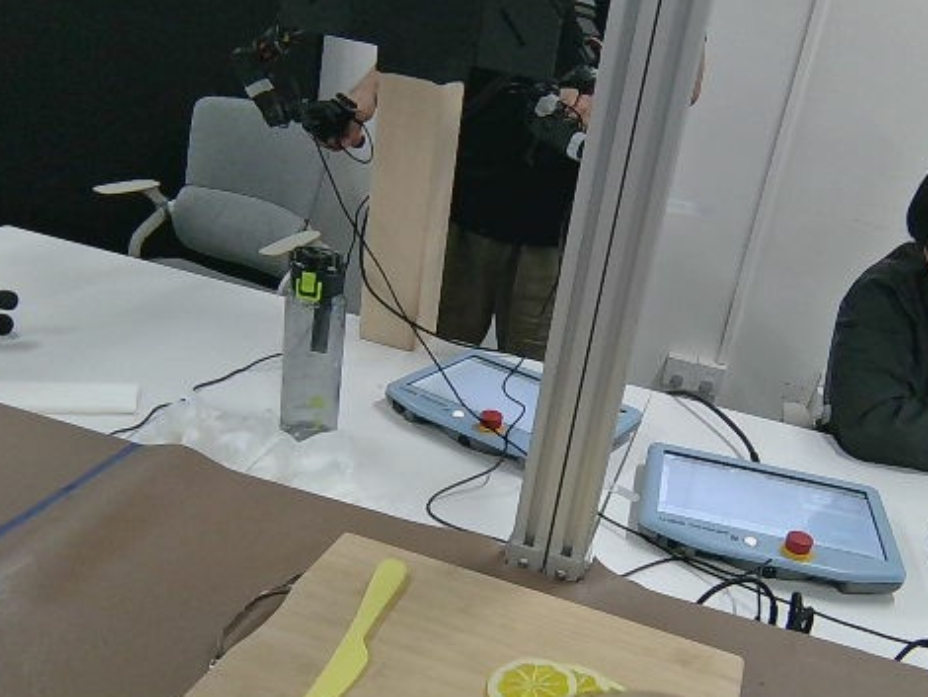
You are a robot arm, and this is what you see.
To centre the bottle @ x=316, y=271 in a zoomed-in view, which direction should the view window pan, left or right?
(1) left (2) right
(1) left

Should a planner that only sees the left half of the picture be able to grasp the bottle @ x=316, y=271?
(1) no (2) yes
(2) yes

